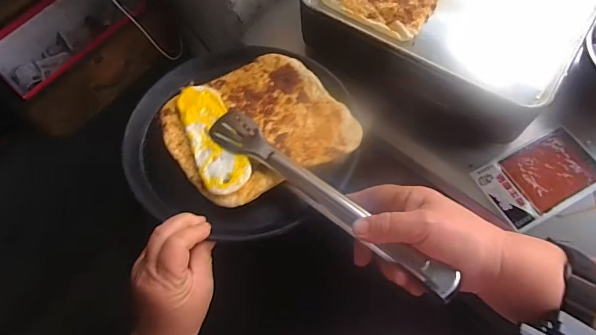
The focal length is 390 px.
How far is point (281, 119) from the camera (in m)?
0.43
